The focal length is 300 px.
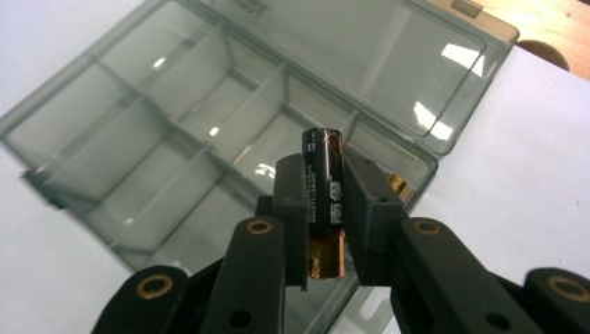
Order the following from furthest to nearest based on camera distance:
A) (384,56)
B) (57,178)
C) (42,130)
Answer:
(384,56) > (42,130) > (57,178)

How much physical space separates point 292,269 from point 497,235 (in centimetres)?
15.6

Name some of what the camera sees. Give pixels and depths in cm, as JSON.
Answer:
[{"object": "black-and-copper battery", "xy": [324, 183], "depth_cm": 9.4}, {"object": "open compartment box", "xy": [139, 146], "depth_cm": 18.5}]

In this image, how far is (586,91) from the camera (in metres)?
0.20

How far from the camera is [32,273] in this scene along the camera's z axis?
17.3cm

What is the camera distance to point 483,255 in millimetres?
172

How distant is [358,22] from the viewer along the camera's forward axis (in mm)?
225

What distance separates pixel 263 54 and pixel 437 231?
154mm

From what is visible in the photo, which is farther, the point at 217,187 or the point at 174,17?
the point at 174,17

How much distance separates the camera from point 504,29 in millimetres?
215

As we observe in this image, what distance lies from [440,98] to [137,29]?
8.04 inches

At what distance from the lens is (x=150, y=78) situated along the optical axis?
0.22 meters

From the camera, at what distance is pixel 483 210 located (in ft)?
0.59

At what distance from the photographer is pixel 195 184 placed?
167mm

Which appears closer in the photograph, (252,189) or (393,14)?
(252,189)

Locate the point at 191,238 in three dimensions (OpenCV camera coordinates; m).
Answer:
(-0.060, 0.042, 0.177)

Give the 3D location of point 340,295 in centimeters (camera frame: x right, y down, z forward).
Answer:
(2.3, 6.4, 14.9)

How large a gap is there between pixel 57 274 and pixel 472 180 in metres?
0.25
